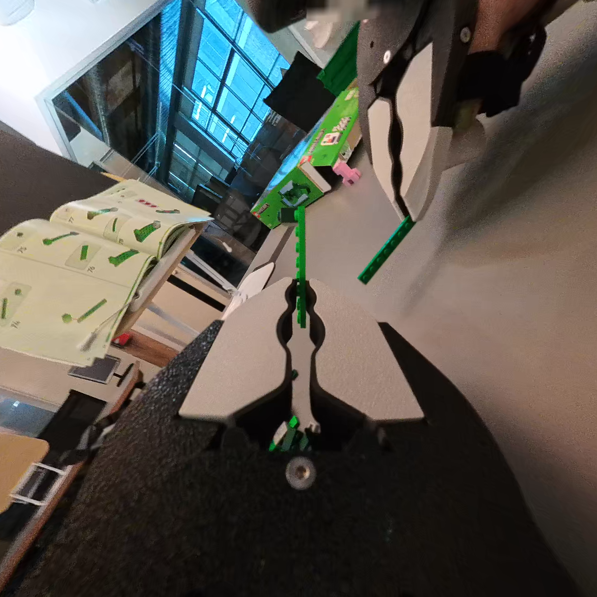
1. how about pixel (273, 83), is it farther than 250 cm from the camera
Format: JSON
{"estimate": true}
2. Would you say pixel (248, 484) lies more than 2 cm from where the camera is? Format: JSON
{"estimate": true}
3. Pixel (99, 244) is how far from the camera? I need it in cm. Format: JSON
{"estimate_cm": 37}
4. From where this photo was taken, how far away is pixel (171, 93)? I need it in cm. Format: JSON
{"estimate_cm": 446}
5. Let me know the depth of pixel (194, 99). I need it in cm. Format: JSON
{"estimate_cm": 485}
